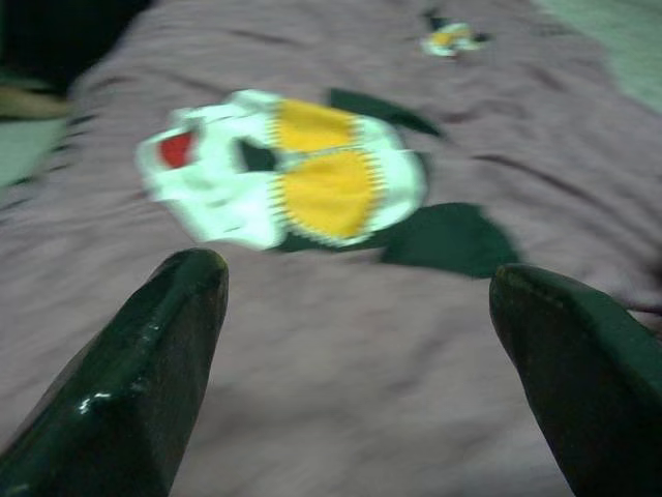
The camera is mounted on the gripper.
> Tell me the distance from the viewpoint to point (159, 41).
I'd estimate 0.402 metres.
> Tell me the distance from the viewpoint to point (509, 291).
I'd estimate 0.092 metres.
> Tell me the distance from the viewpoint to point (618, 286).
I'd estimate 0.262 metres.
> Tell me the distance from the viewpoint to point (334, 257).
I'd estimate 0.230 metres.
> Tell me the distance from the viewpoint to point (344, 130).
I'd estimate 0.324 metres.
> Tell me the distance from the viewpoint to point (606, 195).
I'd estimate 0.355 metres.
